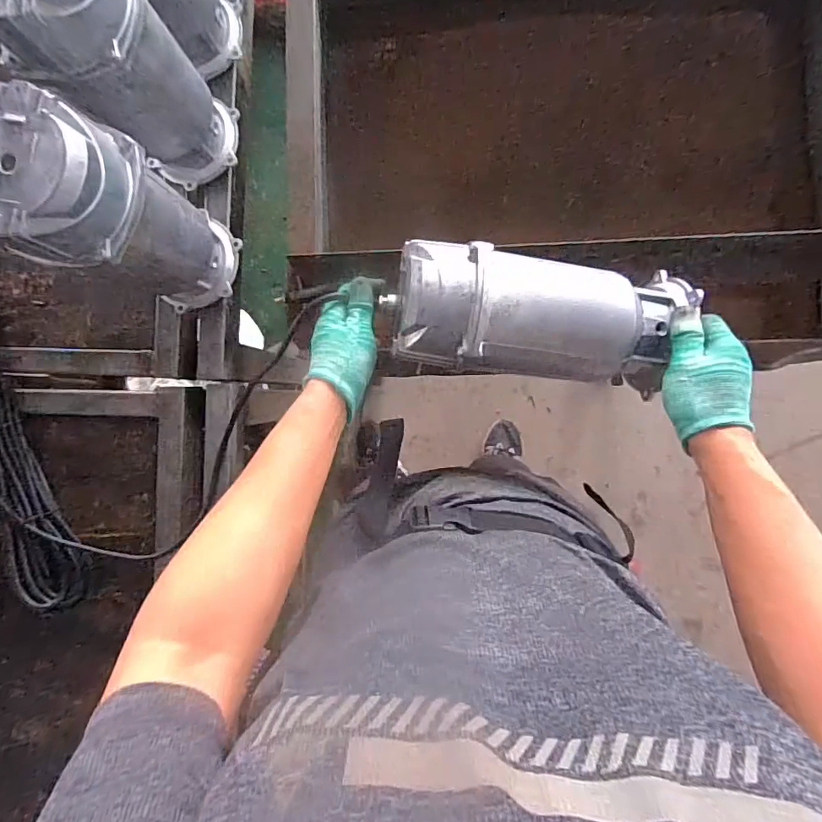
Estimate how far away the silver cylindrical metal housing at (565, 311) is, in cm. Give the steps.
Edge pixels: (400, 258), (701, 299)
Real span: about 32.1 cm
Span in the image = sqrt((701 - 400)^2 + (299 - 258)^2) = 304 px
Focal length: about 480 px
Distance = focal length * real span / span in the image = 480 * 32.1 / 304 = 50.7 cm
